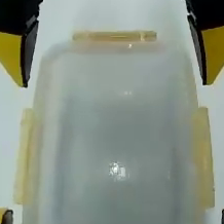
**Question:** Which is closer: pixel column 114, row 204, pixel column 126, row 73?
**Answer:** pixel column 114, row 204

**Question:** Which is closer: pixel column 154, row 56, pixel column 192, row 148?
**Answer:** pixel column 192, row 148

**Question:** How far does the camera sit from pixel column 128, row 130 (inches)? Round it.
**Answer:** about 8 in

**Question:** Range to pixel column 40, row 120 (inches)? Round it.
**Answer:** about 9 in

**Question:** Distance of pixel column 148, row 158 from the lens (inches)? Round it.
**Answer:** about 8 in

